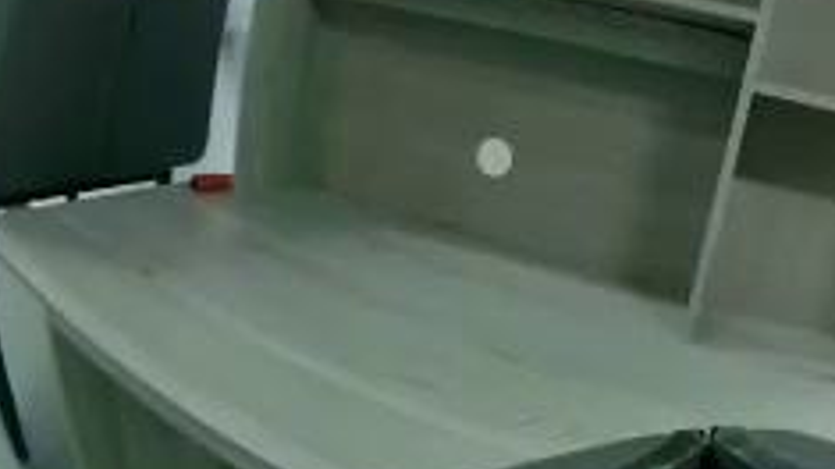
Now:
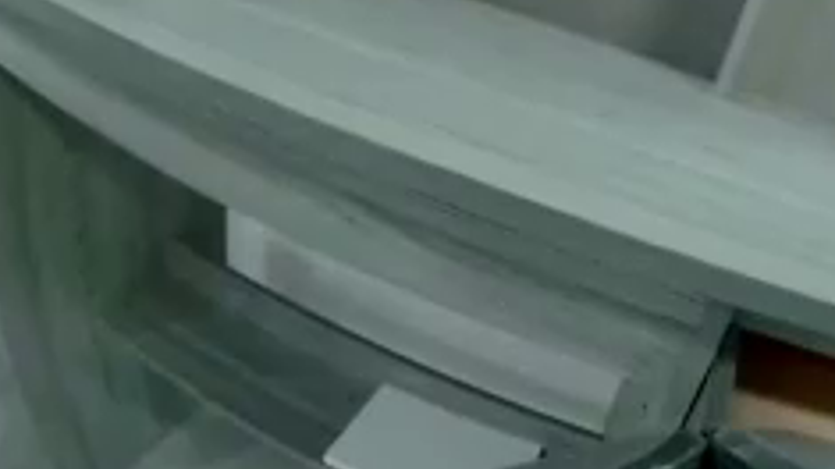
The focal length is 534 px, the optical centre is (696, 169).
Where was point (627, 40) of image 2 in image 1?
[610, 270]
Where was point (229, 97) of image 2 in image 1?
out of view
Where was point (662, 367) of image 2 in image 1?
out of view
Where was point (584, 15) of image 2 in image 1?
[573, 251]
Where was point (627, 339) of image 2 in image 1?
out of view
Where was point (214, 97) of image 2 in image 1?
out of view
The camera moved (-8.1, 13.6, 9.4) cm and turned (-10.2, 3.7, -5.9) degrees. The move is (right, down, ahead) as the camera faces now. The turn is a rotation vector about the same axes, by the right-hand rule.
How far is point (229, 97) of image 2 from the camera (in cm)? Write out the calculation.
In image 1: out of view, so can't triangulate
Estimated depth ≈ 14.8 cm
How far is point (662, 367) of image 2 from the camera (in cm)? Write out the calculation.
In image 1: out of view, so can't triangulate
Estimated depth ≈ 21.8 cm
